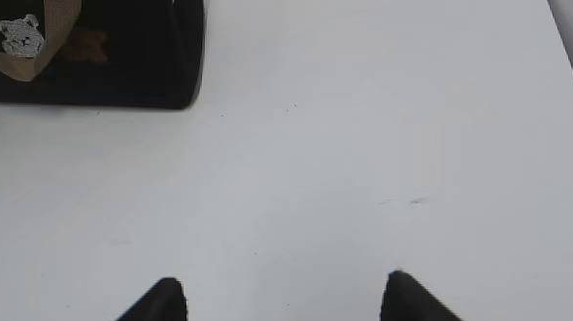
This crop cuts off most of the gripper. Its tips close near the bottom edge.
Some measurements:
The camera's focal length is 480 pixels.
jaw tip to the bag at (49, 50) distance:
0.342 meters
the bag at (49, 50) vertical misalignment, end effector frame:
up 0.036 meters
